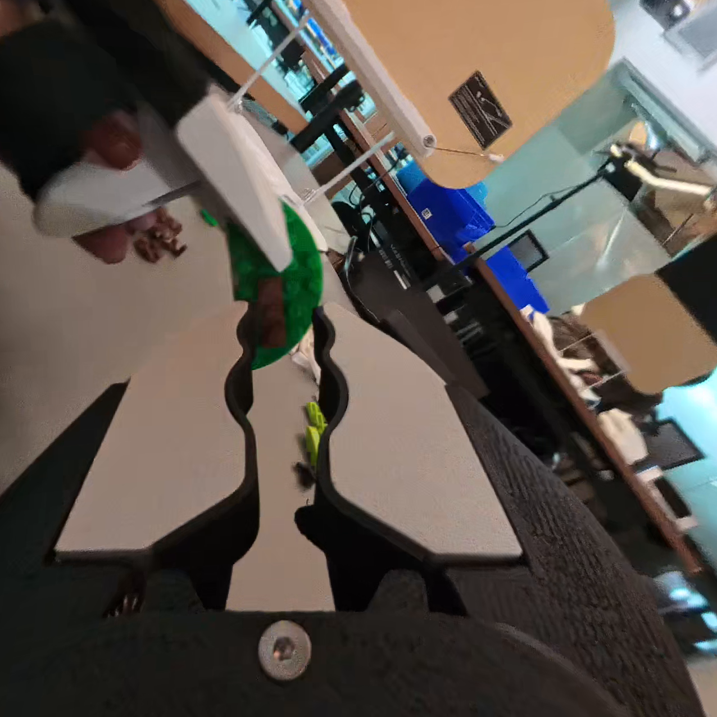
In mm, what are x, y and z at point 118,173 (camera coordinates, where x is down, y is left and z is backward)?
(-50, 66, -111)

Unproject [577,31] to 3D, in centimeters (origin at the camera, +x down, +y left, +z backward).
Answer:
(-33.6, -21.6, -48.7)

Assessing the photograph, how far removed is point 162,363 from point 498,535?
0.072m

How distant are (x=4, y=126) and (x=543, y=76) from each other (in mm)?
544

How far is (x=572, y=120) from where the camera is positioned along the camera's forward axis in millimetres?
3786

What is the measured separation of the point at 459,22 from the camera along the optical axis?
0.452 m

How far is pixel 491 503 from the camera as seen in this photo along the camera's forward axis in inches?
2.98

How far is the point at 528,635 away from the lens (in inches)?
2.38

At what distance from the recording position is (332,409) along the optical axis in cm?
10.1

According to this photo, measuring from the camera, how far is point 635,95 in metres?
3.636

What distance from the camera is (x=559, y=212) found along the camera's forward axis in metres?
3.758

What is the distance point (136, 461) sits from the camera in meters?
0.073

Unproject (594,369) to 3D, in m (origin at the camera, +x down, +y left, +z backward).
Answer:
(0.029, -0.806, -1.769)

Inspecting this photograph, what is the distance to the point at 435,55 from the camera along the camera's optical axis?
0.457 meters
